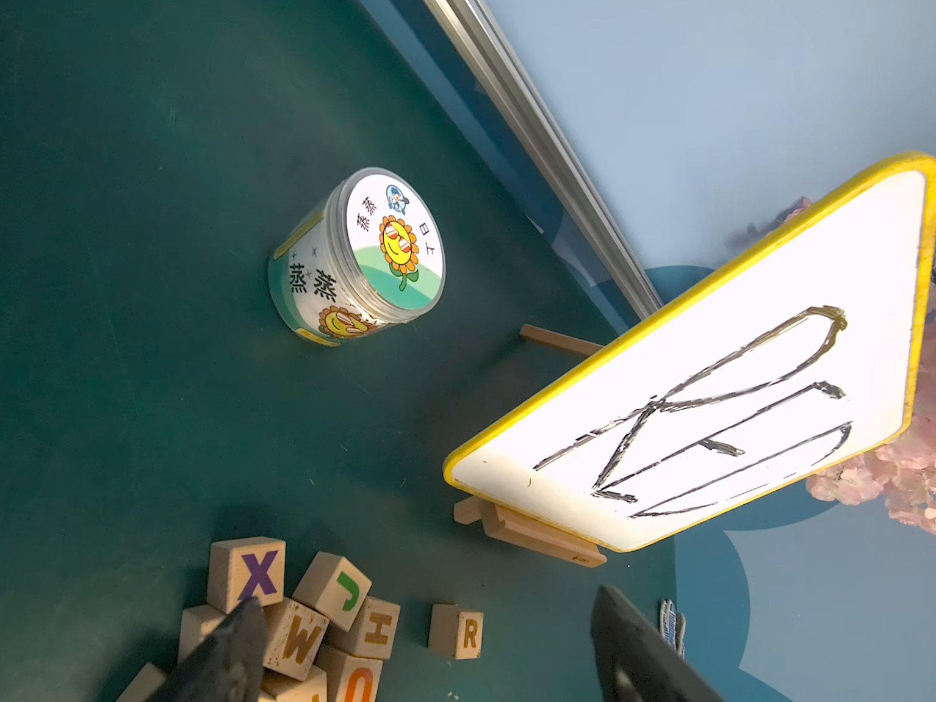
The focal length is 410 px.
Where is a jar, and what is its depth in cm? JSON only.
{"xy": [356, 260], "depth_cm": 21.3}
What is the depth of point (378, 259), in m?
0.223
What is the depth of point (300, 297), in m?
0.247
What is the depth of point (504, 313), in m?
0.466
